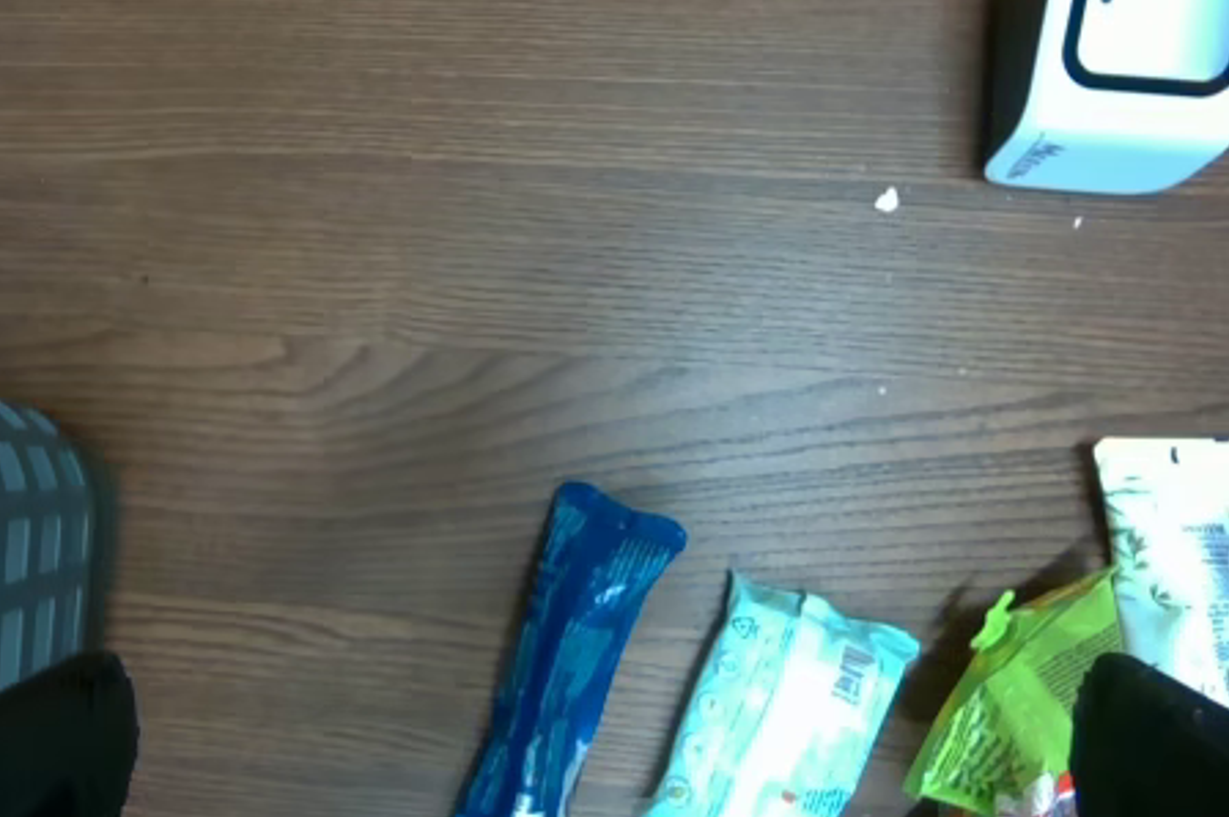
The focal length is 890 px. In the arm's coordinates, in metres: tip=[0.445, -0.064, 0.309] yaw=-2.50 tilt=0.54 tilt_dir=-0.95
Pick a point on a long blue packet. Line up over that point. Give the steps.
Long blue packet: pixel (615, 546)
Spot straight below the gripper: (578, 527)
Offset right in the picture ≈ 0.016 m
Offset up in the picture ≈ -0.008 m
Picture right, in the arm's axes = (cos(yaw), sin(yaw)) = (cos(-2.50), sin(-2.50)) = (-0.801, -0.598)
Picture up, in the arm's axes = (-sin(yaw), cos(yaw)) = (0.598, -0.801)
Move = offset right × picture right + offset up × picture up = 0.016 × (-0.801, -0.598) + (-0.008) × (0.598, -0.801) = (-0.018, -0.003) m
Goal = tip + move = (0.445, -0.064) + (-0.018, -0.003) = (0.427, -0.067) m
Distance to move = √((-0.018)² + (-0.003)²) = 0.018 m
Lined up before moving (within 0.02 m)? 0.018 < 0.02, so yes
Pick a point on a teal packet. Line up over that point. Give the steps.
Teal packet: pixel (802, 670)
Spot straight below the gripper: (578, 527)
Offset right in the picture ≈ 0.094 m
Offset up in the picture ≈ -0.059 m
Picture right, in the arm's axes = (cos(yaw), sin(yaw)) = (cos(-2.50), sin(-2.50)) = (-0.801, -0.598)
Picture up, in the arm's axes = (-sin(yaw), cos(yaw)) = (0.598, -0.801)
Move = offset right × picture right + offset up × picture up = 0.094 × (-0.801, -0.598) + (-0.059) × (0.598, -0.801) = (-0.111, -0.009) m
Goal = tip + move = (0.445, -0.064) + (-0.111, -0.009) = (0.334, -0.073) m
Distance to move = √((-0.111)² + (-0.009)²) = 0.111 m
Lined up before moving (within 0.02 m)? 0.111 ≥ 0.02, so no
